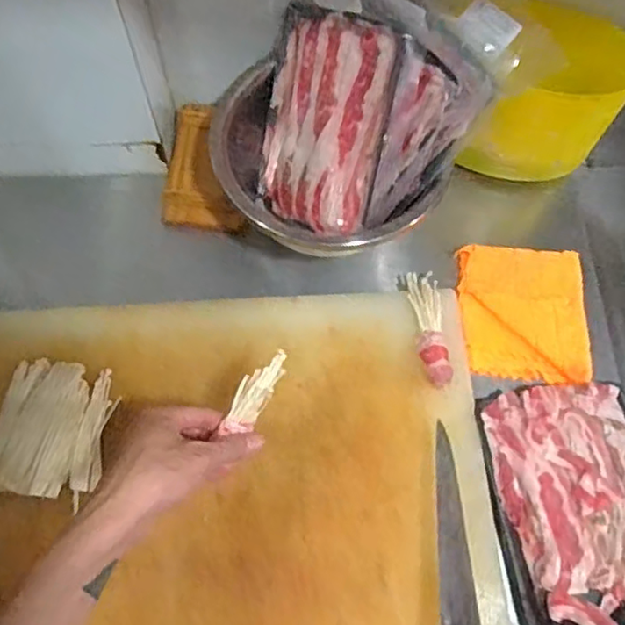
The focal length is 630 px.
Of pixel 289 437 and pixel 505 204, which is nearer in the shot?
pixel 289 437

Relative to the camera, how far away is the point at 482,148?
689mm

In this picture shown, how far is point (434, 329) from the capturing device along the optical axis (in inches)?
25.77

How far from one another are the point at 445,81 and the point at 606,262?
1.067 ft

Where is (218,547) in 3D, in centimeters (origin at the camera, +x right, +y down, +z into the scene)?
(-9.0, 22.3, 60.4)

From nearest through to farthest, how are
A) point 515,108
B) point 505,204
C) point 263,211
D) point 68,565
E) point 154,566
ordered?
point 68,565 < point 154,566 < point 515,108 < point 263,211 < point 505,204

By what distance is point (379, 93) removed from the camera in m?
0.604

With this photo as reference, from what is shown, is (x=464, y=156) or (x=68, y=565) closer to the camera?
(x=68, y=565)

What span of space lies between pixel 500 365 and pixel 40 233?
1.823 ft

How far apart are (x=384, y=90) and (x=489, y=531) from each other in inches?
16.98

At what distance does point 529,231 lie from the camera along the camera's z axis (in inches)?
33.69

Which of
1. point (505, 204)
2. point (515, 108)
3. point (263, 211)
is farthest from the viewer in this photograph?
point (505, 204)

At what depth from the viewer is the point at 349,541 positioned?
0.606 m

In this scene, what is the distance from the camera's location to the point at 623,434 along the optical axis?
63.7cm

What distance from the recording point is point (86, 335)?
2.208 feet

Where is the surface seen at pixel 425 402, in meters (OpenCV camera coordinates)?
(0.114, 0.091, 0.640)

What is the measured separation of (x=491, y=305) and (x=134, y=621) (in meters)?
0.473

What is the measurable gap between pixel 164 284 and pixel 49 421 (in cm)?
27.9

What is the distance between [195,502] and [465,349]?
0.317 m

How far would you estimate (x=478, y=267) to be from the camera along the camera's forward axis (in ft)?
2.309

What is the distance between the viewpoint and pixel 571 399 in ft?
2.104

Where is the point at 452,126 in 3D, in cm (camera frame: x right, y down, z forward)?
(13.9, -18.4, 62.2)

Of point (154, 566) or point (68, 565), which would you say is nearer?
point (68, 565)
